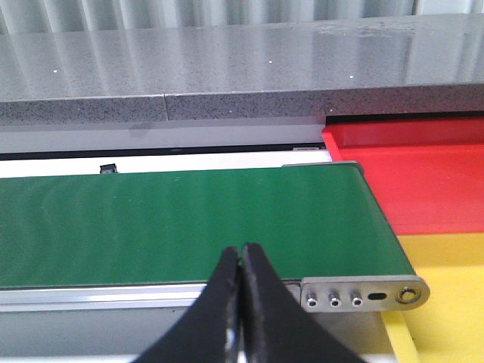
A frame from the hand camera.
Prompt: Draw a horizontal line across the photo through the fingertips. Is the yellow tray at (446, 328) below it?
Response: Yes.

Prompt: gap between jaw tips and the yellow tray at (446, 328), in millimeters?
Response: 235 millimeters.

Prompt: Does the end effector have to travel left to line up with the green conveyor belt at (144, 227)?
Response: Yes.

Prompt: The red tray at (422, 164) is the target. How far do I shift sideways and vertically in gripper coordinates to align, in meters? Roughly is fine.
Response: Right 0.23 meters; down 0.09 meters.

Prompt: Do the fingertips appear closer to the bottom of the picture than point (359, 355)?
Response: No.

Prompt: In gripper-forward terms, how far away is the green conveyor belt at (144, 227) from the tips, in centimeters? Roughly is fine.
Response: 17 centimeters.

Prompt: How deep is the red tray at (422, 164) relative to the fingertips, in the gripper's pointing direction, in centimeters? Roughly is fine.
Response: 37 centimeters.

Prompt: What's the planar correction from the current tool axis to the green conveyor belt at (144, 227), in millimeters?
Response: Left 81 millimeters; down 75 millimeters.

